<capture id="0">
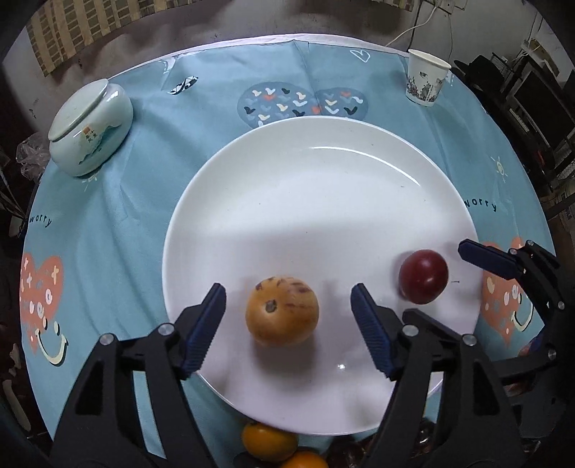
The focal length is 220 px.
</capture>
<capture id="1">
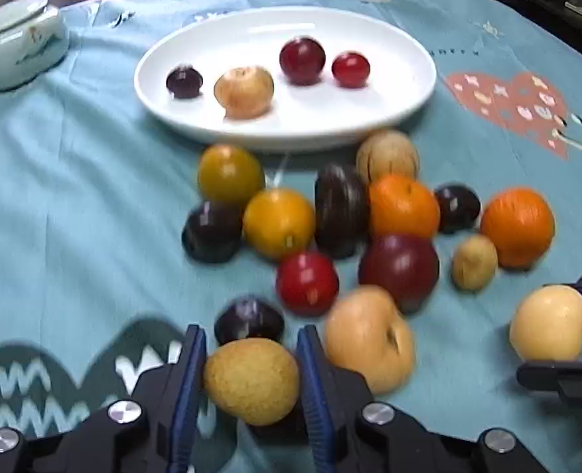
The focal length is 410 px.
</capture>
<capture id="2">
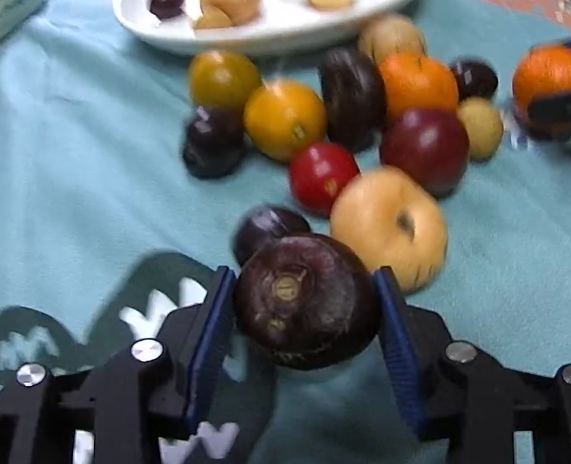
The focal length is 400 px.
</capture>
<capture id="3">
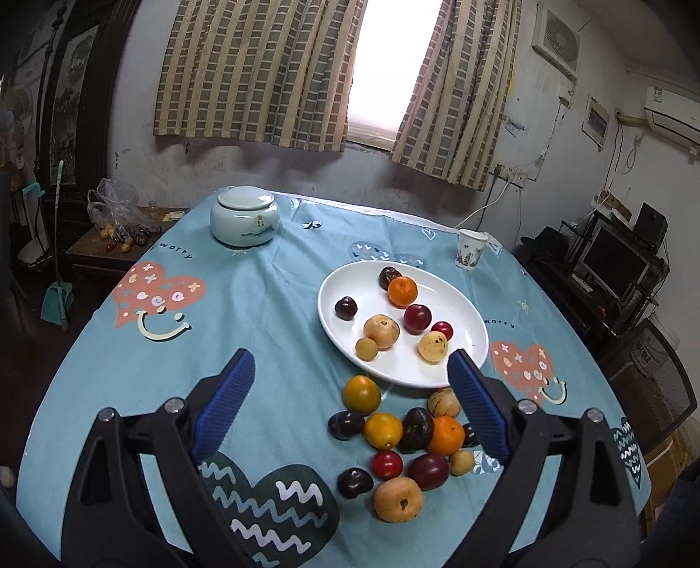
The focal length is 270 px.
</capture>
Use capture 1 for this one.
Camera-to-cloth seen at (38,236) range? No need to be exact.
225 millimeters
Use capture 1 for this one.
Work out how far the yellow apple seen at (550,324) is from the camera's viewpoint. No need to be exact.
142 millimeters
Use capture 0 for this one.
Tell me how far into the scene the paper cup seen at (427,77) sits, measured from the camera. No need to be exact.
219 millimeters
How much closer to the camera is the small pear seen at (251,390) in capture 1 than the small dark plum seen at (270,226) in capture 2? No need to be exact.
29 millimeters
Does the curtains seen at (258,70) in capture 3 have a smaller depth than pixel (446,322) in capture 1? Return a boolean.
false
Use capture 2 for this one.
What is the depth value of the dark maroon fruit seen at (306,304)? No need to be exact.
101 millimeters
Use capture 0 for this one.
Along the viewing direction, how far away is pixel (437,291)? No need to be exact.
124 millimeters
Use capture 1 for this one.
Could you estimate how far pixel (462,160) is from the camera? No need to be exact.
280 millimeters
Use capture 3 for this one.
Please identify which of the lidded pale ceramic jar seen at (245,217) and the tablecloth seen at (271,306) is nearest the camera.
the tablecloth
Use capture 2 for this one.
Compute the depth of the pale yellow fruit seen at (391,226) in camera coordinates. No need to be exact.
134 millimeters
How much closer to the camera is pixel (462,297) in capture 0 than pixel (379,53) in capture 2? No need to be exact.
65 millimeters
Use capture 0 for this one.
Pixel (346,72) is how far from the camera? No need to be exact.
278 millimeters
